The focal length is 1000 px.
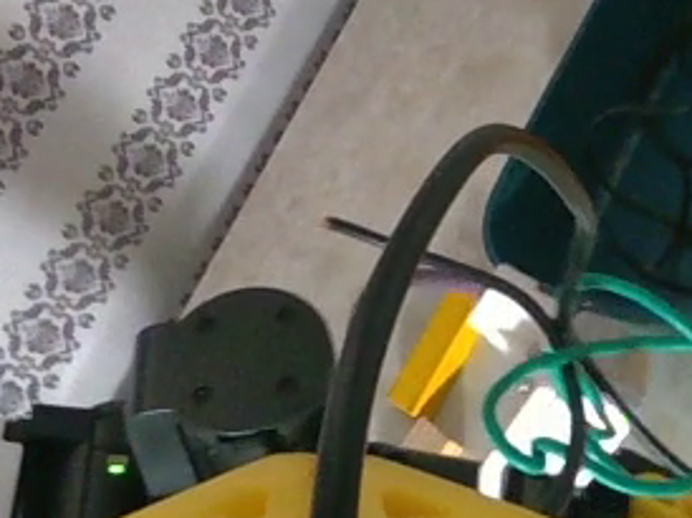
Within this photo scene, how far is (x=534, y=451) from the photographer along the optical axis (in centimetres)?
32.7

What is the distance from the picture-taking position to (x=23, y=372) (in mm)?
860

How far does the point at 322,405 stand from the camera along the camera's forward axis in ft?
1.025

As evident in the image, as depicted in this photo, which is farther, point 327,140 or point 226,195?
point 226,195

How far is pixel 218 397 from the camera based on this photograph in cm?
31.9

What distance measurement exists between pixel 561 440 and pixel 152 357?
13.4 centimetres

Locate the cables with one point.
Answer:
(369, 299)

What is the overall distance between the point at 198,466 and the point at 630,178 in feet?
1.099

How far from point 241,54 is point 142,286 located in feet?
0.770

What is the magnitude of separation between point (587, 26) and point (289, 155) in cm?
35.9

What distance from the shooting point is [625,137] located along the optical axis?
1.888 feet

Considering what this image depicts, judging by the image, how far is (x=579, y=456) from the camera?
0.318 metres

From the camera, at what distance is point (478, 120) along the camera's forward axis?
27.35 inches

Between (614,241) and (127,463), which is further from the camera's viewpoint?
(614,241)

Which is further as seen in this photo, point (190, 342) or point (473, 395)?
point (473, 395)

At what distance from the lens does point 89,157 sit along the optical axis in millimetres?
858

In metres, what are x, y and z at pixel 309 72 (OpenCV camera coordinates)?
(-0.035, -0.178, 0.934)

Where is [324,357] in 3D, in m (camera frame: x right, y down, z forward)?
(-0.007, 0.031, 0.323)
